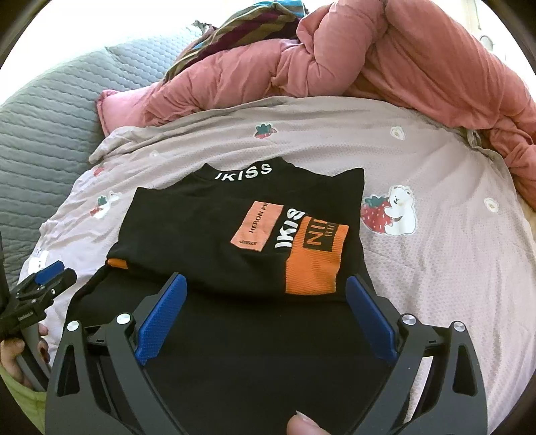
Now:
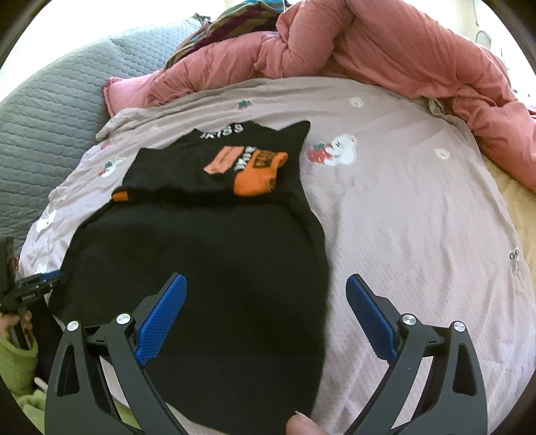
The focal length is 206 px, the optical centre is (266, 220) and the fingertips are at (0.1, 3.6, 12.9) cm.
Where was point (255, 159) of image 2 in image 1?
[306, 233]
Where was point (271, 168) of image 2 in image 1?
[333, 253]
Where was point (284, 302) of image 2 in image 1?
out of view
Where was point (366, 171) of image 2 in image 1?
[433, 244]
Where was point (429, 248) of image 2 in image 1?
[486, 334]
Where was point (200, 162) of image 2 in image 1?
[221, 225]
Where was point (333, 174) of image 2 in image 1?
[398, 249]
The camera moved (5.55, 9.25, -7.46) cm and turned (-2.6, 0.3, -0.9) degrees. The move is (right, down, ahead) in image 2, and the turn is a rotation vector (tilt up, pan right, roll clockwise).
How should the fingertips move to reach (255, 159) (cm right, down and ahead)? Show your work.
Same point in image 1: (306, 233)
Lens distortion: small
Corrected for the turn = (306, 233) rotated by (2.6, -0.3, 0.9) degrees = (305, 224)
Shift in y = 224 - 159 = 65 px
Pixels from centre = 224 - 220 = 4 px
Depth = (focal length × move down - pixels from centre × move ahead) / shift = (206 × 9.25 - 4 × (-7.46)) / 65 = (1905.5 - (-29.84)) / 65 = 1935.34 / 65 = 29.8 cm
Right of the camera ≈ -1.6 cm
Down from the camera ≈ -9.0 cm
Offset = (right, down, depth) - fingertips = (-1.6, -9.0, 29.8) - (0.1, 3.6, 12.9) = (-1.7, -12.6, 16.9) cm
Between the fingers? no
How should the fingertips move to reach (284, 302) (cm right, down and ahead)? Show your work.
Same point in image 1: out of view, so can't triangulate
Estimated depth ≈ 15.4 cm
Right of the camera ≈ 1.4 cm
Down from the camera ≈ 6.6 cm
Offset = (right, down, depth) - fingertips = (1.4, 6.6, 15.4) - (0.1, 3.6, 12.9) = (1.3, 3.0, 2.5) cm
Between the fingers? no
